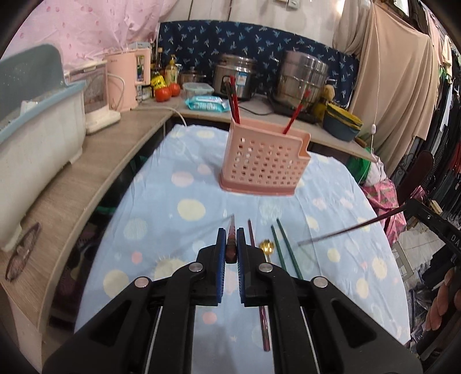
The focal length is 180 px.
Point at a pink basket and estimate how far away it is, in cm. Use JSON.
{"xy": [264, 162], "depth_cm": 34.4}
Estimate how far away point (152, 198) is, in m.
0.325
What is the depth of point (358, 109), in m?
0.960
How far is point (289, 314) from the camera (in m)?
0.045
